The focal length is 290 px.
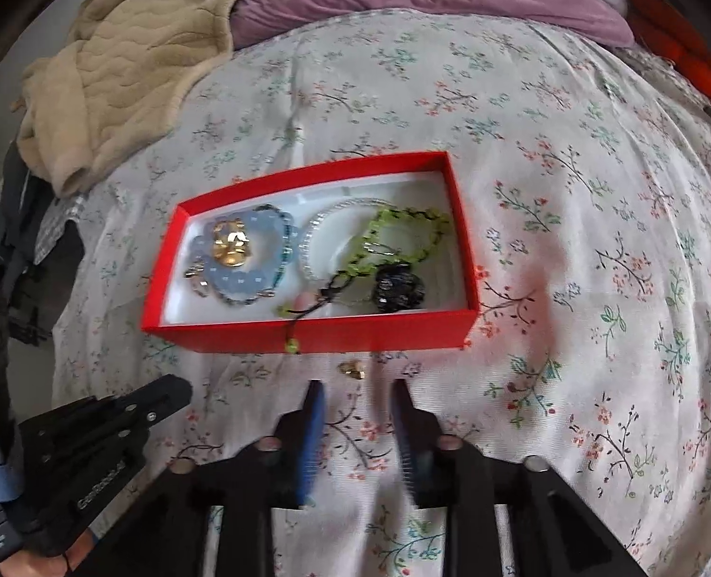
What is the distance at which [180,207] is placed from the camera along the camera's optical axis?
0.574 feet

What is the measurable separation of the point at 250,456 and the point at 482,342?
12.9 centimetres

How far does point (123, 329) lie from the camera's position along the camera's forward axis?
0.720 ft

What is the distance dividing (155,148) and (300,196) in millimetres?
322

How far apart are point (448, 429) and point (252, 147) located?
0.963 ft

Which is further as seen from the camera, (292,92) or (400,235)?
(292,92)

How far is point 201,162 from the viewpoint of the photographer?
11.05 inches

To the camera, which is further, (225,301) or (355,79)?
(355,79)

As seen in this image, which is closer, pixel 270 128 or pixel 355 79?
pixel 355 79

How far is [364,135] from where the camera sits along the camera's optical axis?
0.228 metres

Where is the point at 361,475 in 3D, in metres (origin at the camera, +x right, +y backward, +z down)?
(0.003, -0.135, 0.100)

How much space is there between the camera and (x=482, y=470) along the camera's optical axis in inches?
2.35

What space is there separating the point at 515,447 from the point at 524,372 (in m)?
0.040

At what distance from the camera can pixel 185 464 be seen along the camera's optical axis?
6.1 centimetres

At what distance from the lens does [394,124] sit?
22.6 cm

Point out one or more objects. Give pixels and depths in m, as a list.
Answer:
- red rectangular cardboard jewelry box [328,334]: 0.130 m
- floral bedsheet [570,274]: 0.145 m

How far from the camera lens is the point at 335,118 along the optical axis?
24.2cm

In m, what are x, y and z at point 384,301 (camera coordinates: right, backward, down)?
(0.012, -0.127, 0.006)
